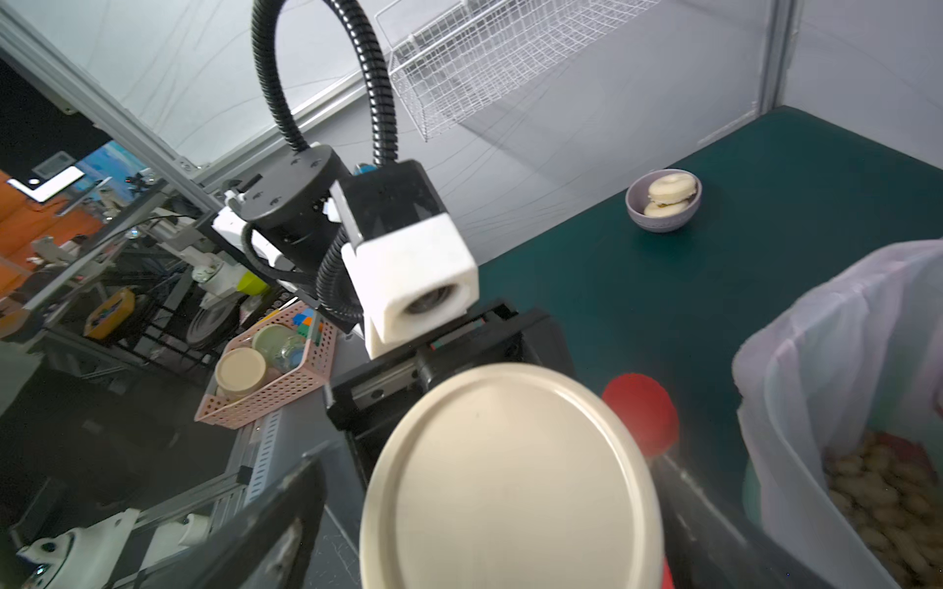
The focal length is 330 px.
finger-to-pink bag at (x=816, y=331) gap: 22 centimetres.
